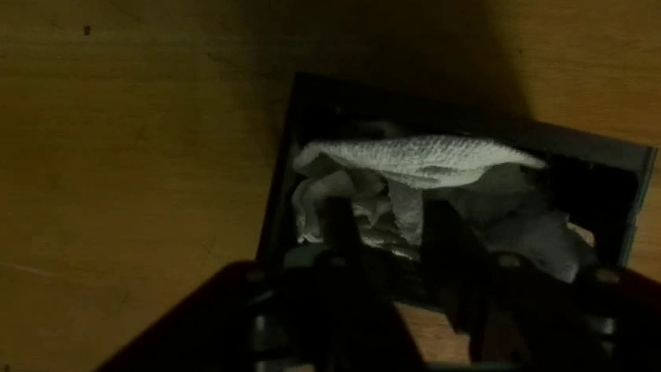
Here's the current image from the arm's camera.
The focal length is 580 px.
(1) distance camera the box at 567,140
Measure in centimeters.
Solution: 21.8
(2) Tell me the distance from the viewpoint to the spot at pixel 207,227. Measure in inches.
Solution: 14.3
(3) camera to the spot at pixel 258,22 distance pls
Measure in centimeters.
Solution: 34.8
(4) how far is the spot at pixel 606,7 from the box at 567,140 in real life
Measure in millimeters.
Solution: 164
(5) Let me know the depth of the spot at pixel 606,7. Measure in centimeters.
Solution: 33.9
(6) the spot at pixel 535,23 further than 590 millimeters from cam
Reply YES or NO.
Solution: NO
